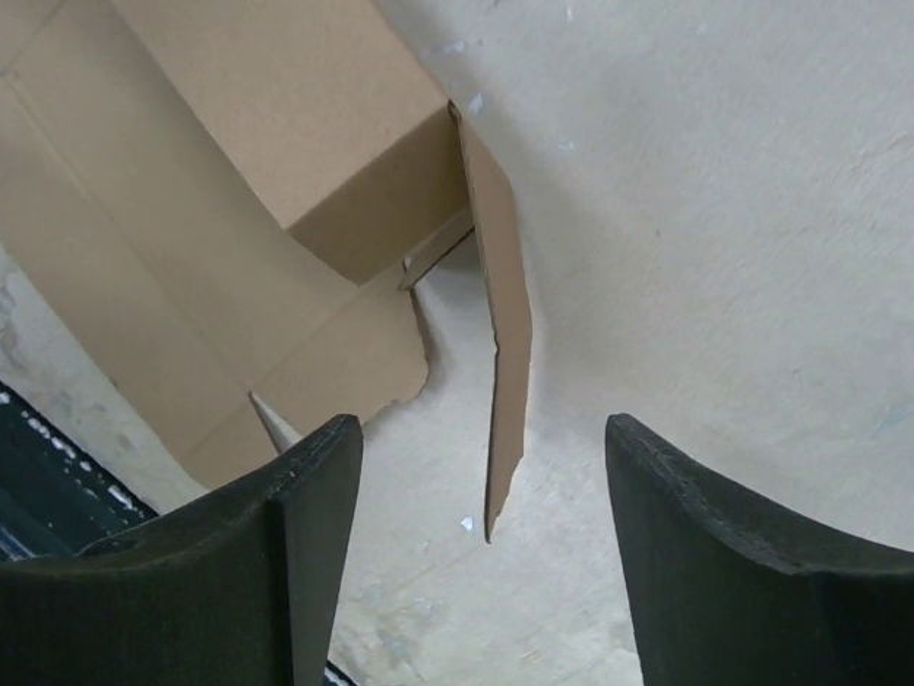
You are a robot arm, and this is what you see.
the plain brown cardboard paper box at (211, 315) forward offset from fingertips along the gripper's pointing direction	0.10 meters
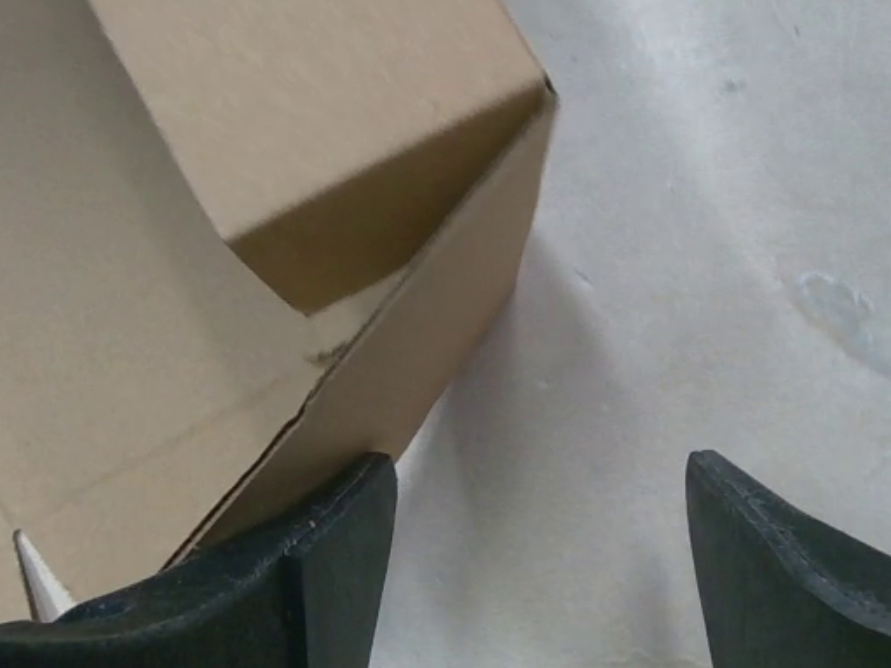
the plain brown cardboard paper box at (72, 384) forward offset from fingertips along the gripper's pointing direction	0.04 meters
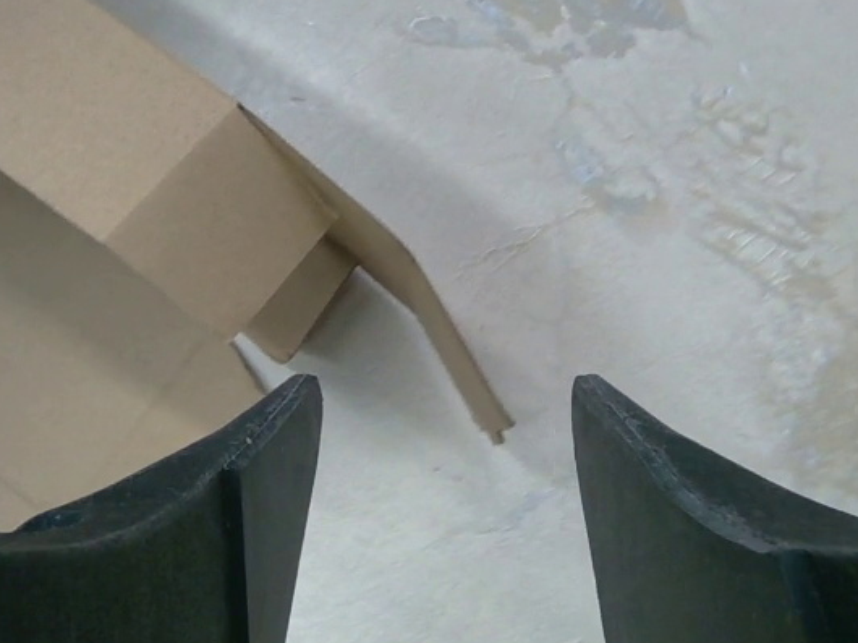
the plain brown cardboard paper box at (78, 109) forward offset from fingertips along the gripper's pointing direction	0.06 meters
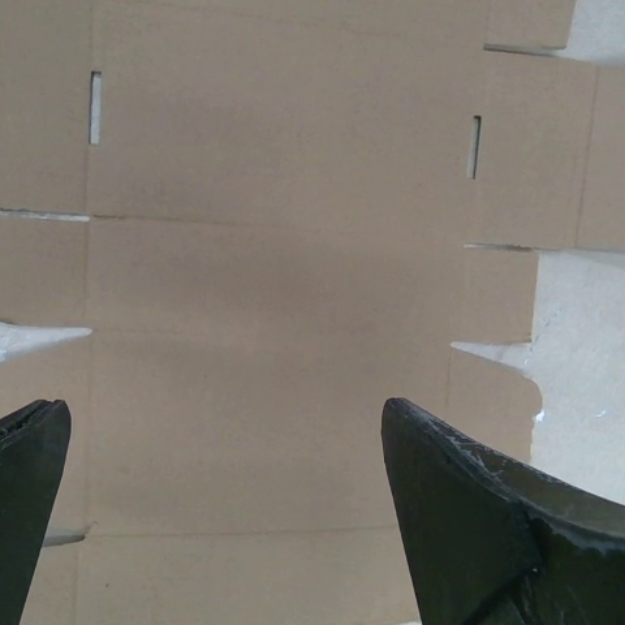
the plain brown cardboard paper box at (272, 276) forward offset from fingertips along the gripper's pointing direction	0.11 meters
